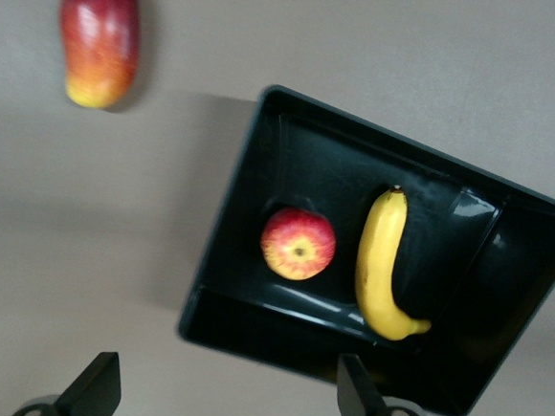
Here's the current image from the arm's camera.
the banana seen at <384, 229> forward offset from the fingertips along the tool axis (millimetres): 231
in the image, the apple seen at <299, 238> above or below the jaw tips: above
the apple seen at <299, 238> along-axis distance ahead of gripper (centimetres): 19.9
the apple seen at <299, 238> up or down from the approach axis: up
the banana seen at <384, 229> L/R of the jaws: right
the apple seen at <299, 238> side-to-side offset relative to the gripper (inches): right 2.2
